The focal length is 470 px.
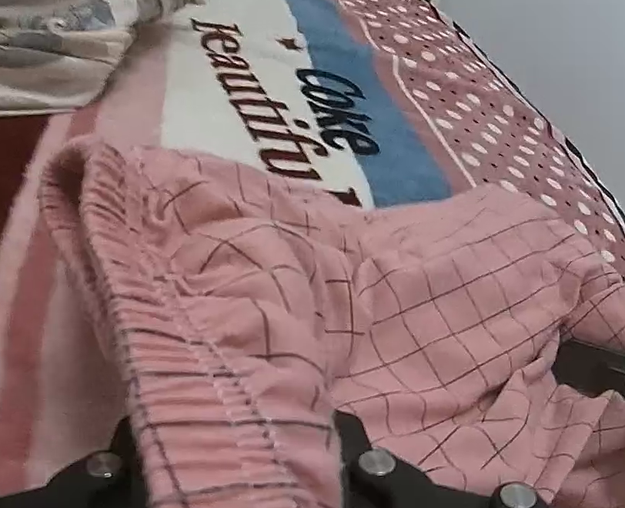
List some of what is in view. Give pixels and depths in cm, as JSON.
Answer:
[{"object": "elastic waistband", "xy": [212, 372], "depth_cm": 7.9}]

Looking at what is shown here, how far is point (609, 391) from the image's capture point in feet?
0.55

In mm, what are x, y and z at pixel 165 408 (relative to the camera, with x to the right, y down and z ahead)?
(-23, 25, 71)

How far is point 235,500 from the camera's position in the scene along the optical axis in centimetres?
6.3

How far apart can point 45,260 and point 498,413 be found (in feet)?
0.67

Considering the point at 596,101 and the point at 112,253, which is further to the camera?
the point at 596,101

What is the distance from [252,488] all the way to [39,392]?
0.13 metres

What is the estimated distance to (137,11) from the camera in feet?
0.98

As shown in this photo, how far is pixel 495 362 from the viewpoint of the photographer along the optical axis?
180 mm

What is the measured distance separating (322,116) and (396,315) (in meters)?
0.24

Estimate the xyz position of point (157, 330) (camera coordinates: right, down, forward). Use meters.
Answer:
(-0.027, 0.014, 0.080)

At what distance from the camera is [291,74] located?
41.2cm

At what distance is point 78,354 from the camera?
0.17m

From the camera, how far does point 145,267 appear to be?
0.09 meters

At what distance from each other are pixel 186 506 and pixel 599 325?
199 millimetres

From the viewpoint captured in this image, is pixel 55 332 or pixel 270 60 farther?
pixel 270 60

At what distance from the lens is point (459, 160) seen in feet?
1.32

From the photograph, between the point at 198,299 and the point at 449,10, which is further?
the point at 449,10
